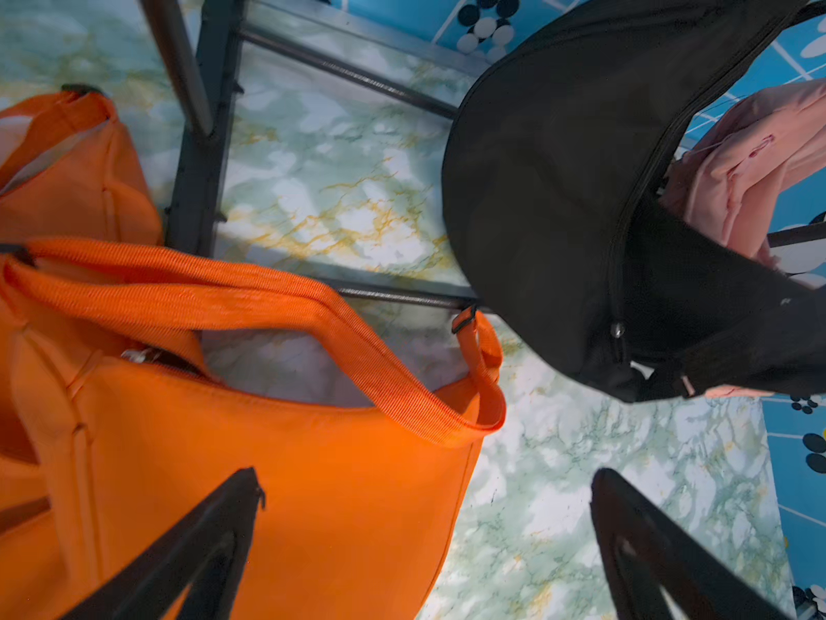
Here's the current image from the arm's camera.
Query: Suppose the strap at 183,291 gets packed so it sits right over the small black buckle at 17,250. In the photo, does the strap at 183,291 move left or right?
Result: Left
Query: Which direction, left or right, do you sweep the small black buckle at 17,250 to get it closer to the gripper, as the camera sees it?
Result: Right
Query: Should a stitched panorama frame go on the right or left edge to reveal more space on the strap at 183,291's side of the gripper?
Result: Left
